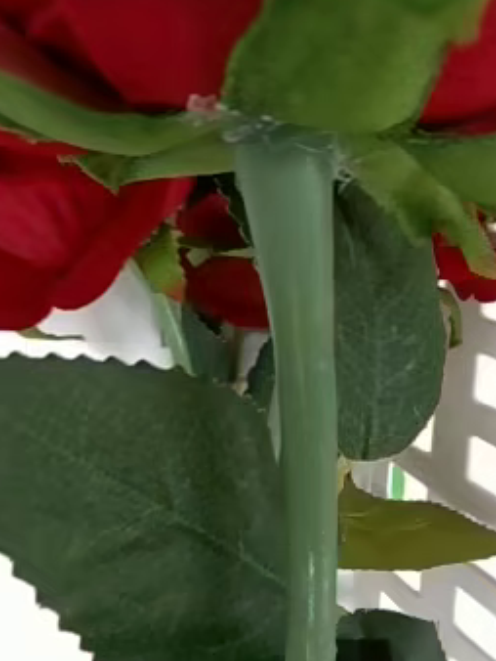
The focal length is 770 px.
Prompt: How far is the surface at (399, 464) from where the picture was taken?
Response: ~27.4 centimeters

Prompt: Which is closest to the camera between the surface at (26, 239) and the surface at (405, 566)?
Response: The surface at (26, 239)

Prompt: Estimate the distance between the camera and the surface at (8, 221).
Response: ~16.7 centimeters

Prompt: I need to know if the surface at (43, 331) is closer than 52 centimeters to the camera. Reply YES or NO.
Response: YES

